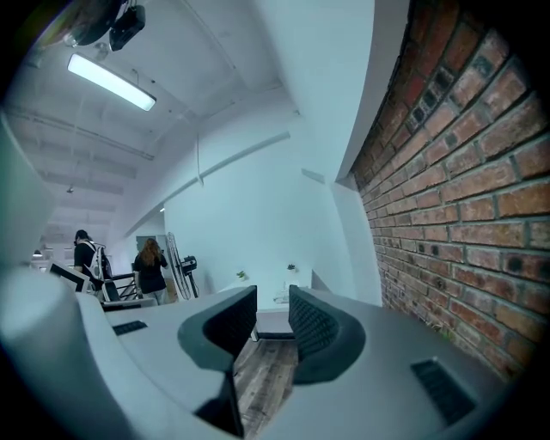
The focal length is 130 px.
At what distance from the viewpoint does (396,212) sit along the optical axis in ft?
1.562

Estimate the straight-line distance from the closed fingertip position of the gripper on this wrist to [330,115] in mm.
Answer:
785

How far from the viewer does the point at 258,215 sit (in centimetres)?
126.9

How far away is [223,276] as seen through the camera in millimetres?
1352

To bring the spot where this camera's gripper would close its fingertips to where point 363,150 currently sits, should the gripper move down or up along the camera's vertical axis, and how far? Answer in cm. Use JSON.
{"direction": "up", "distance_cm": 46.2}

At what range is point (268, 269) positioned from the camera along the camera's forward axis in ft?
3.949

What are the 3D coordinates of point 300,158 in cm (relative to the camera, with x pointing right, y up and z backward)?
(21.3, 55.1, -103.2)

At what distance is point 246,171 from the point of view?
1.344 metres

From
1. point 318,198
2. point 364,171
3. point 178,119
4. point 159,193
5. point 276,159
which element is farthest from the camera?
point 159,193

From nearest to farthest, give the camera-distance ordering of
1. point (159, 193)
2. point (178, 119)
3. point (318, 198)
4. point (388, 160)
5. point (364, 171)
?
point (388, 160) < point (364, 171) < point (318, 198) < point (178, 119) < point (159, 193)

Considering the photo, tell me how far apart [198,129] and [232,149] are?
96.7 centimetres

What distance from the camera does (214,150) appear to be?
1.432 metres

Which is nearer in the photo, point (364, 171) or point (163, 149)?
point (364, 171)

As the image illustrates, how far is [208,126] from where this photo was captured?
4.986 feet

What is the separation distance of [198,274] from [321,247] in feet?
4.987

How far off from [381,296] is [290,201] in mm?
1099

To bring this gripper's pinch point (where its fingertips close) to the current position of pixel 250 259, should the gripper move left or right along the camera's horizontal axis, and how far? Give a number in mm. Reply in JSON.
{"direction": "left", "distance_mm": 243}

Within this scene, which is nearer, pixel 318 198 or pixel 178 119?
pixel 318 198

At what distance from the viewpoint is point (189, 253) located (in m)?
1.533

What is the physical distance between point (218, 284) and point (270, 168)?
1.415 metres

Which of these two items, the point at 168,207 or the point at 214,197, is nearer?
the point at 214,197

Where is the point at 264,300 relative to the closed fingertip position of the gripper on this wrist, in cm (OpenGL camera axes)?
(-5.8, -39.8, -58.5)

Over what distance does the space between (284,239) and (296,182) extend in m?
0.539

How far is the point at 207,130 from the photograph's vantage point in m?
1.516

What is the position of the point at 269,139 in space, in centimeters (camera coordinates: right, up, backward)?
(-6.3, 87.8, -122.9)

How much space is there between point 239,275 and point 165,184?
195.1 cm

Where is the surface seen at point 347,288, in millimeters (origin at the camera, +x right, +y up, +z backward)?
(629, -570, -981)
